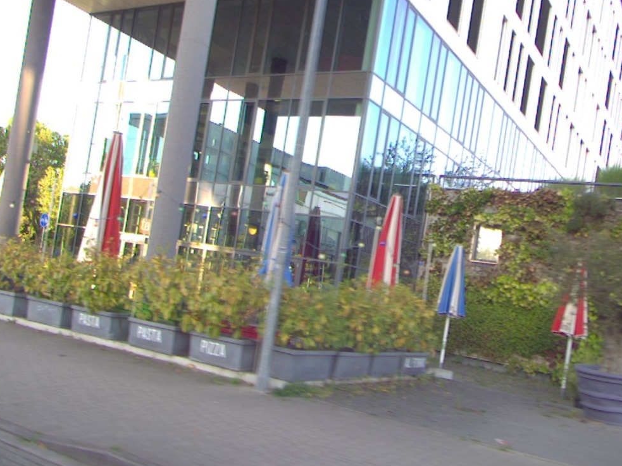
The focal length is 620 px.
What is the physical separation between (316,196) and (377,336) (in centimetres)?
993

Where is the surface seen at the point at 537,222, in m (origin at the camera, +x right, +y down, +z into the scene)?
(7.34, -0.34, 19.83)

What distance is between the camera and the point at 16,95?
1835cm

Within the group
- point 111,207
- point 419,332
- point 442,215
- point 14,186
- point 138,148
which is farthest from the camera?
point 138,148

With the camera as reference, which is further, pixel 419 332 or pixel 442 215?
pixel 442 215

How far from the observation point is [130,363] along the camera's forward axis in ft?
29.0

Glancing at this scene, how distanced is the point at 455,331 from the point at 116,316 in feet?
44.3

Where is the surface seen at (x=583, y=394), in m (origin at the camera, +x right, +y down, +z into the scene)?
(4.39, 2.50, 9.60)

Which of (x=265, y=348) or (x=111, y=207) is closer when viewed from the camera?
(x=265, y=348)

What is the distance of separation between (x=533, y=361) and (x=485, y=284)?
9.49 feet

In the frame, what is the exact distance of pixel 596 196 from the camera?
1894 centimetres

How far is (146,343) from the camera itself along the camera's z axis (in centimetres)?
944

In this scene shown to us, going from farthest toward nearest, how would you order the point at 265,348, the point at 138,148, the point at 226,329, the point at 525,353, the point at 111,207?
the point at 138,148 → the point at 525,353 → the point at 111,207 → the point at 226,329 → the point at 265,348

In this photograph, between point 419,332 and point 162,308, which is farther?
point 419,332

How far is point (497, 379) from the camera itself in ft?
58.7

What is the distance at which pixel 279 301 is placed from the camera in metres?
7.92

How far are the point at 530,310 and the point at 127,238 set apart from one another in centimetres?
1431

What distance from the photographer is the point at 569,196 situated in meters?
19.4

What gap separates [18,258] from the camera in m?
12.1

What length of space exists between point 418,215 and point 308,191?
17.5ft

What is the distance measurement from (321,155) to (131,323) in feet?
34.3

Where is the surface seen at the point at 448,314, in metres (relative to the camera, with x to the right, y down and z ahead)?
(3.95, 2.25, 17.54)

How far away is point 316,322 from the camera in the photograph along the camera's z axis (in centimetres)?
817
